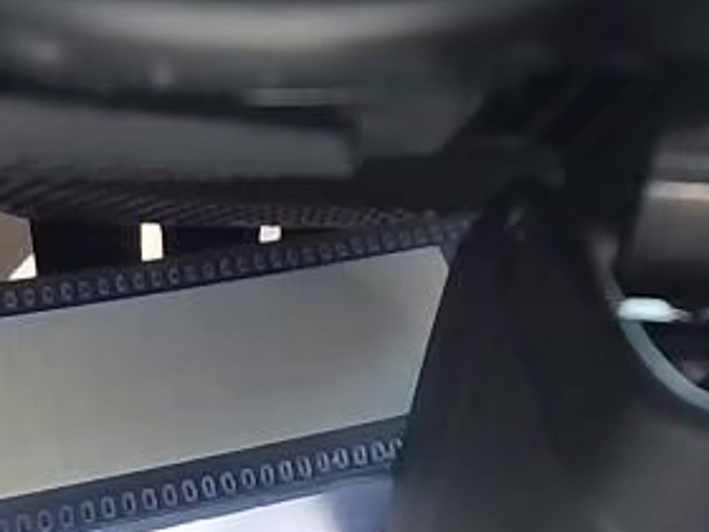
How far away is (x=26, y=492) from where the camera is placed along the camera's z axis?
80 millimetres

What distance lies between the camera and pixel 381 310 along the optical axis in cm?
9.9

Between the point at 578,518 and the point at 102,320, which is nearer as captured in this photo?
the point at 578,518

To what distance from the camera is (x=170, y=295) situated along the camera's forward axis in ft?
0.324

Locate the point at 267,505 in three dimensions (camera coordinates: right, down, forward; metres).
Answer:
(-0.010, 0.027, 0.081)

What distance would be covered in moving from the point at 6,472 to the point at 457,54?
67 millimetres

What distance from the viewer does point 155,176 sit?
6.2 cm

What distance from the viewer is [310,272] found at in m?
0.102

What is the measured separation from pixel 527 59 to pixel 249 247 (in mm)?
59

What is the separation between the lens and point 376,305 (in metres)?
0.100

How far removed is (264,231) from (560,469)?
0.065 m

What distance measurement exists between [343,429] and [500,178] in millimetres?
41

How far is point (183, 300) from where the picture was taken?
3.87 inches

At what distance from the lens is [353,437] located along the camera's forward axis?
8.8 centimetres

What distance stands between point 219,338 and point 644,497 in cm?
6.1

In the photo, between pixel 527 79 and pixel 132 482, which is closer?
pixel 527 79

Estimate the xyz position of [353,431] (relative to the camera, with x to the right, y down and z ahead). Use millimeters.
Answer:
(0, 20, 88)

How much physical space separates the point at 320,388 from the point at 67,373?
32 millimetres

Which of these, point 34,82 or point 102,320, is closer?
point 34,82

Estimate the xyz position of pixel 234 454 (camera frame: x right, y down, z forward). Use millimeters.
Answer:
(-14, 22, 85)

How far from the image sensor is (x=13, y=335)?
93mm
